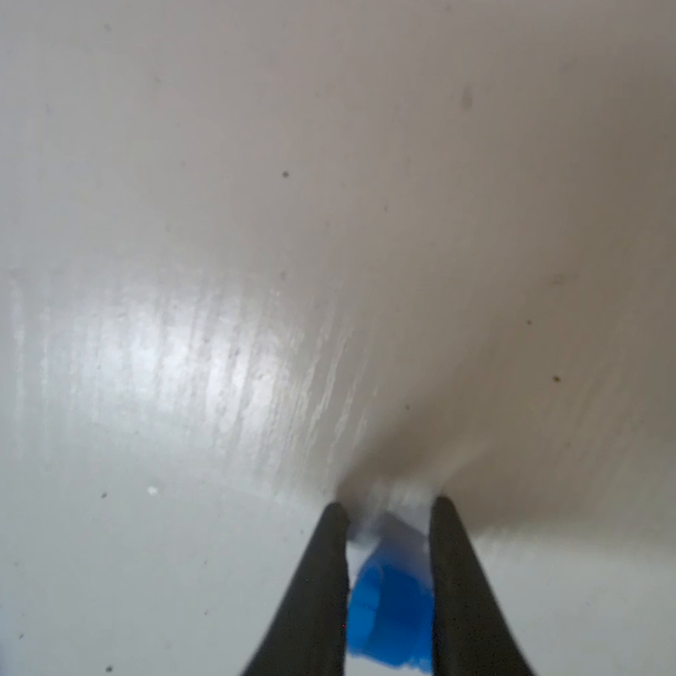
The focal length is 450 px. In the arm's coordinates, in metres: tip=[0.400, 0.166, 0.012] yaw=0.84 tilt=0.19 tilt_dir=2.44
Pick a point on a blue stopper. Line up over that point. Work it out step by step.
Blue stopper: at (391, 597)
Spot straight below the gripper: (380, 498)
Error right in the image ≈ 0.003 m
Error up in the image ≈ -0.011 m
Image right, in the arm's axes = (cos(yaw), sin(yaw)) = (cos(0.84), sin(0.84)) = (0.667, 0.745)
Image up, in the arm's axes = (-sin(yaw), cos(yaw)) = (-0.745, 0.667)
Move = error right · image right + error up · image up = 0.003 · (0.667, 0.745) + (-0.011) · (-0.745, 0.667) = (0.010, -0.005) m
New position = tip + move = (0.400, 0.166) + (0.010, -0.005) = (0.410, 0.161) m
Length of the move = √(0.010² + (-0.005)²) = 0.011 m
Lined up to begin with (within 0.02 m)? 0.011 < 0.02, so yes
